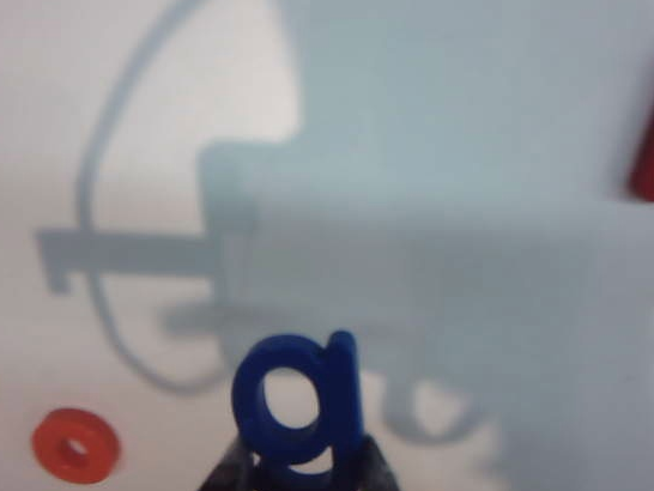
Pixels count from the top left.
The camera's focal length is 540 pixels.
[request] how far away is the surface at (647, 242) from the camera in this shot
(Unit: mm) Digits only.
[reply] 120
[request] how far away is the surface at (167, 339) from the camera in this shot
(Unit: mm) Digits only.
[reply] 149
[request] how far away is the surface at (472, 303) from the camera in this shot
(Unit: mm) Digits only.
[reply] 133
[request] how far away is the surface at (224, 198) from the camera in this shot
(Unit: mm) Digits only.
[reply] 129
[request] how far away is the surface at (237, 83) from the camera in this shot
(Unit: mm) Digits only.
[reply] 117
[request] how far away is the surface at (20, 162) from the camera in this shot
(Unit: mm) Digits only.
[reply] 132
